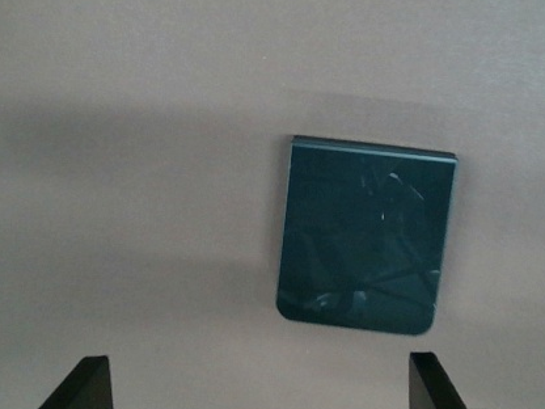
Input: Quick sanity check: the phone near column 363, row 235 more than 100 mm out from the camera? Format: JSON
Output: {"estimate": true}
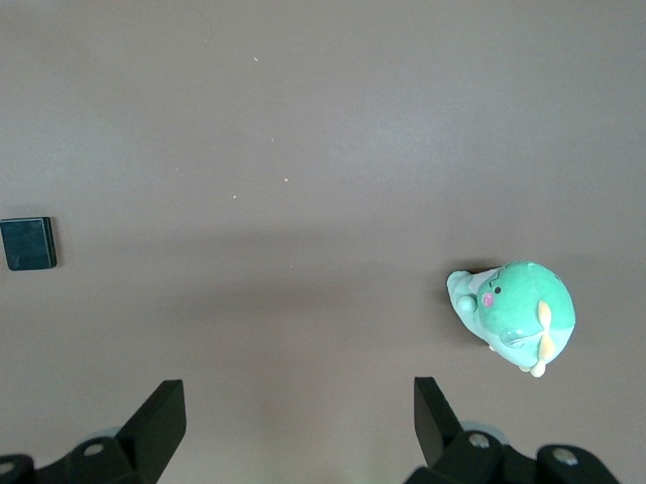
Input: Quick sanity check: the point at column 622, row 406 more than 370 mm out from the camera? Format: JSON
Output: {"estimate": true}
